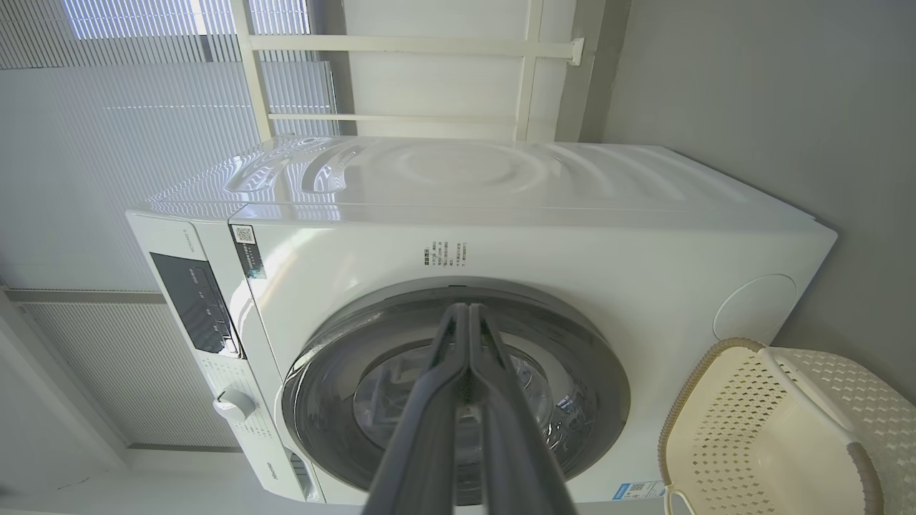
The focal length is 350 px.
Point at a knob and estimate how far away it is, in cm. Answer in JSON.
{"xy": [233, 405], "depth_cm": 48.4}
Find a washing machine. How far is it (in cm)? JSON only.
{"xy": [631, 260], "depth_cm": 38.0}
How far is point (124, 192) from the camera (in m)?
1.160
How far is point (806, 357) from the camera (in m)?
0.341
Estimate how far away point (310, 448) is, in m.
0.480
